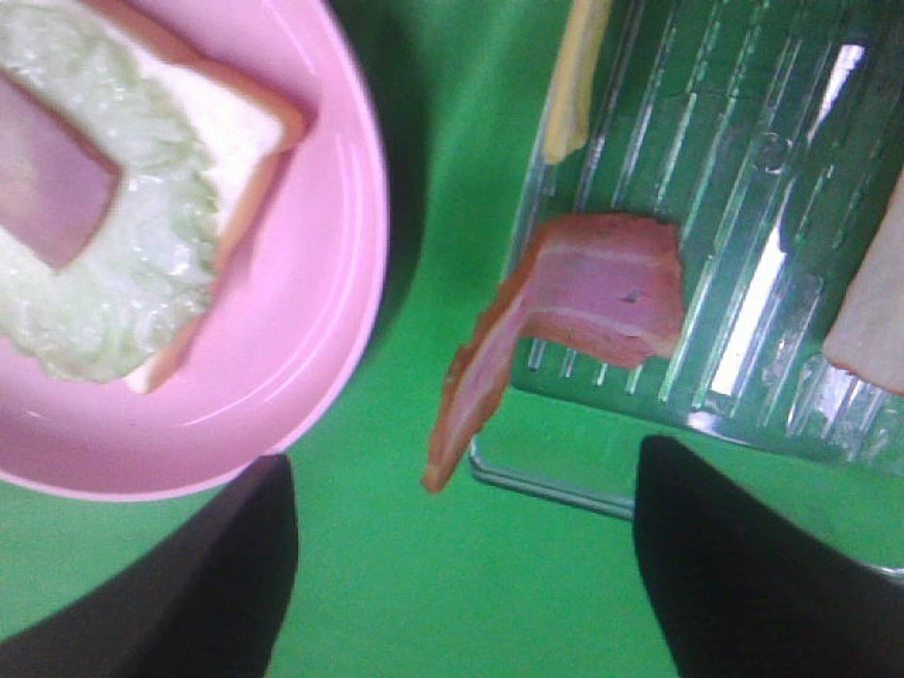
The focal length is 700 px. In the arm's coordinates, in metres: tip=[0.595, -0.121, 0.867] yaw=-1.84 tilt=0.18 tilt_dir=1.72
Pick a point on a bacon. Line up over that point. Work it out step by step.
Bacon: at (565, 312)
Going straight down, the gripper lands at: (476, 388)
Gap right in the picture ~ 0.021 m
Gap up in the picture ~ -0.016 m (as if seen from straight overhead; perspective puts the point's pixel above the landing spot)
Picture right, in the arm's axes = (cos(yaw), sin(yaw)) = (cos(-1.84), sin(-1.84)) = (-0.266, -0.964)
Picture up, in the arm's axes = (-sin(yaw), cos(yaw)) = (0.964, -0.266)
Move = gap right * picture right + gap up * picture up = 0.021 * (-0.266, -0.964) + (-0.016) * (0.964, -0.266) = (-0.021, -0.016) m
New position = tip + move = (0.595, -0.121) + (-0.021, -0.016) = (0.574, -0.137) m
Length of the move = sqrt((-0.021)**2 + (-0.016)**2) = 0.026 m
Lined up to begin with (within 0.02 m)? 0.026 >= 0.02, so no
